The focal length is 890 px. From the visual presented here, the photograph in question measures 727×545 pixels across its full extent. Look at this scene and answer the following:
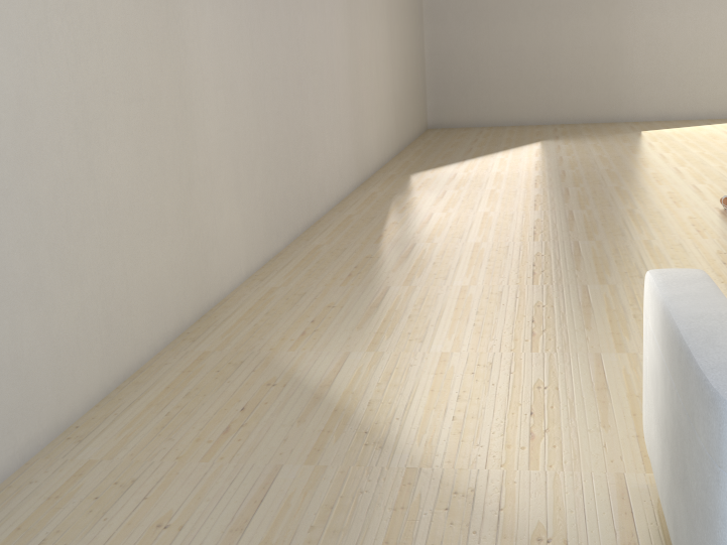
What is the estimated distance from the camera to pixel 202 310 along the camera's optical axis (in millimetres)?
3866

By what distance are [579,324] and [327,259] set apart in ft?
5.53

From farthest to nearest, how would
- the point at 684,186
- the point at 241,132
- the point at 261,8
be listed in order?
the point at 684,186 → the point at 261,8 → the point at 241,132

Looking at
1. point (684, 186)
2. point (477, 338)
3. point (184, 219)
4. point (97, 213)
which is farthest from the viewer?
point (684, 186)

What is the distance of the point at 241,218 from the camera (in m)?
4.36

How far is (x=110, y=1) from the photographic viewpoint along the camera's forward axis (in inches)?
120

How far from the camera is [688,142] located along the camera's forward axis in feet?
28.7

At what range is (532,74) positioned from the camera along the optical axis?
11.1 metres

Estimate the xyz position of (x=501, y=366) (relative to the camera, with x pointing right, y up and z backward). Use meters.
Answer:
(0.47, -0.32, -3.07)

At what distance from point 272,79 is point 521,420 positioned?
9.38 ft

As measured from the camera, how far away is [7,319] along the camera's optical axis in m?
2.48

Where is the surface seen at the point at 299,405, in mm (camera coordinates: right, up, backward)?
(-199, -418, -2850)

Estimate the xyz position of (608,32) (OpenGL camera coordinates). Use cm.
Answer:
(304, 297, -1085)

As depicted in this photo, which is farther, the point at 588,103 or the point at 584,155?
the point at 588,103

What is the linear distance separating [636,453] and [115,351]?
1.74 m

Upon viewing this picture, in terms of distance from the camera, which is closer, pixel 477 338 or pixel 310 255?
pixel 477 338

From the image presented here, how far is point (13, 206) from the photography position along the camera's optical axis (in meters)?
2.51

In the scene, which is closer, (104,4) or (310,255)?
(104,4)

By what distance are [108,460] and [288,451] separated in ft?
1.65

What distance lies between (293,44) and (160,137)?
80.9 inches

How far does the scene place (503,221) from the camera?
18.0 ft

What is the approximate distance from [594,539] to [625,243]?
2956 mm

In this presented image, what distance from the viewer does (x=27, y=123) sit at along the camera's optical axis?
8.42 ft
